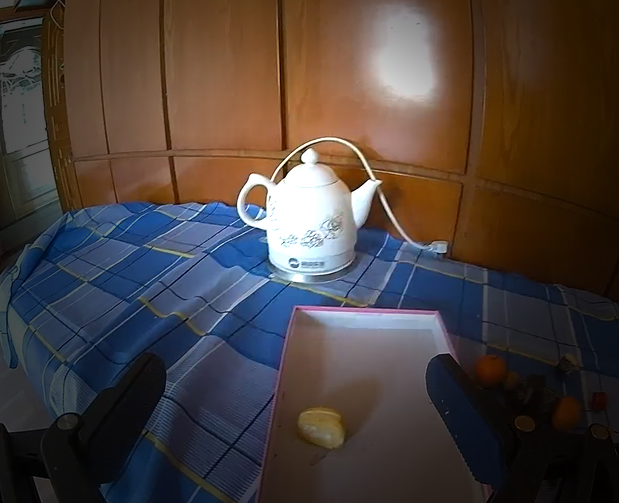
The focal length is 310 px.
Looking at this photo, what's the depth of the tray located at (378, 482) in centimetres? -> 20.9 cm
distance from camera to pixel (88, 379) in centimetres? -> 28.5 cm
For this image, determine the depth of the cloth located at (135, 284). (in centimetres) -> 49.4 cm
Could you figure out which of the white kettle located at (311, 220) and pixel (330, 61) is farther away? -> Pixel (330, 61)
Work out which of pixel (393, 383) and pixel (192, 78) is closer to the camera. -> Pixel (393, 383)
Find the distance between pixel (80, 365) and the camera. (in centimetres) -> 29.8 cm
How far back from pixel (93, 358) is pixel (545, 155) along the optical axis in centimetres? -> 11.0 cm
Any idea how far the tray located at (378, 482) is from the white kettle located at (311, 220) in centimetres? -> 35.5 cm
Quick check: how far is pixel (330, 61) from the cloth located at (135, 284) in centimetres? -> 55.9 cm
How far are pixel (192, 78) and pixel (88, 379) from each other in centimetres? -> 71.6 cm
